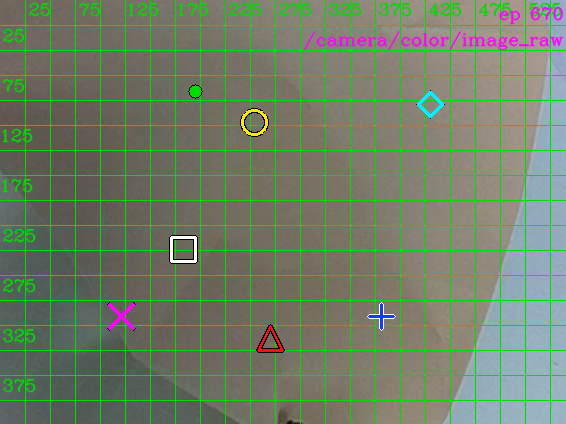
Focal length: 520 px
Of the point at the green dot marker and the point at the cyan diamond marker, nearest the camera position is the point at the green dot marker.
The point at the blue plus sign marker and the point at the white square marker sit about 4.1 inches from each other.
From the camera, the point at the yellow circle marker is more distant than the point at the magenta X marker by 2.5 inches.
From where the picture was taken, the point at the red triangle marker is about 8.3 inches away.
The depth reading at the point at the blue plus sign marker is 9.8 inches.
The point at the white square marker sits 8.0 inches from the camera.
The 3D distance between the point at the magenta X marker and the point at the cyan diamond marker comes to 9.7 inches.
